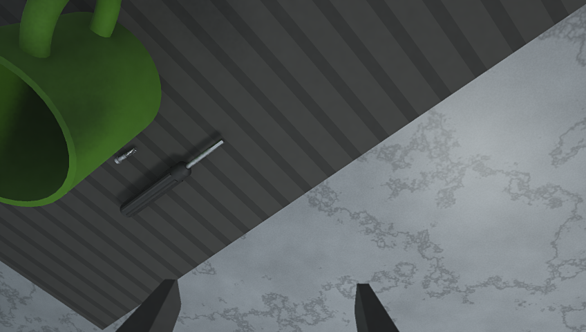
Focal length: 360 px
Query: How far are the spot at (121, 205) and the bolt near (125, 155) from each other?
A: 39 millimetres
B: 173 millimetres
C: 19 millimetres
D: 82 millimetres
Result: A
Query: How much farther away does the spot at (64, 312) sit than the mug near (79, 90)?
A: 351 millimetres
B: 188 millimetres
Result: B
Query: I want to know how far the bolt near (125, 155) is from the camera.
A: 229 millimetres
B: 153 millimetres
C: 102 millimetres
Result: A
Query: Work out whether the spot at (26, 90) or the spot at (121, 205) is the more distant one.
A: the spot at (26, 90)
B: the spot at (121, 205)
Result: B
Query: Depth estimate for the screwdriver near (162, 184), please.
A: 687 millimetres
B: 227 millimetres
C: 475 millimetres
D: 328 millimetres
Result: B
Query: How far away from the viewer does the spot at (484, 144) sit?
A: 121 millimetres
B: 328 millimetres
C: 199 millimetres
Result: C
